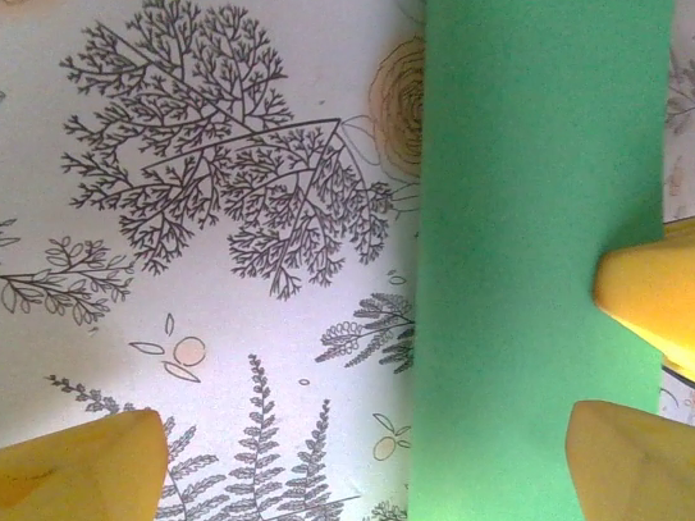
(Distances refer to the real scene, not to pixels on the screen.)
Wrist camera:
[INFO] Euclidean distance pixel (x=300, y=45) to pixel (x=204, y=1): 2.4 centimeters
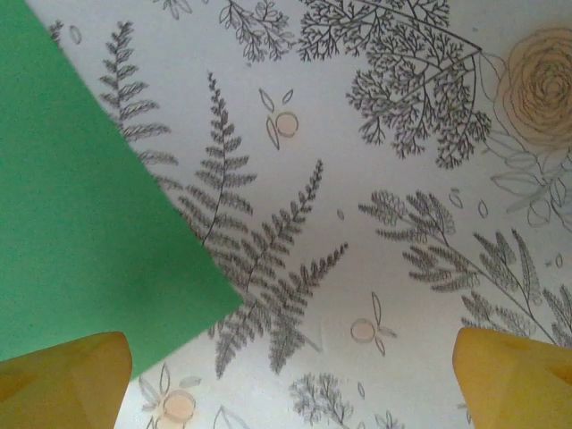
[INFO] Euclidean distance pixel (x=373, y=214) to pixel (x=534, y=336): 7.6 centimeters
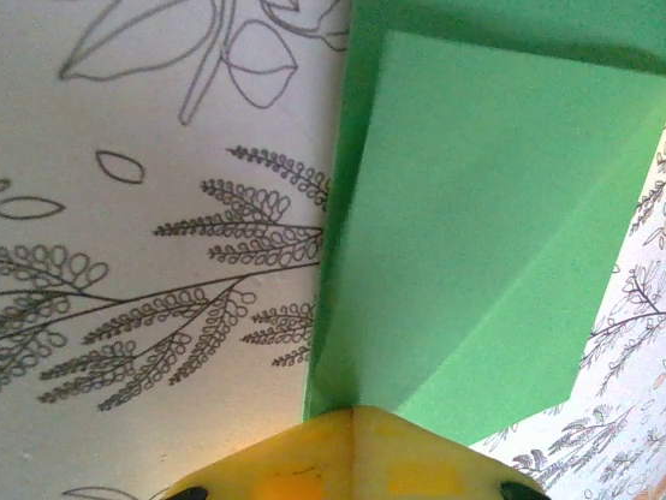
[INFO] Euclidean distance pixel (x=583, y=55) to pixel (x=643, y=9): 1.9 centimeters
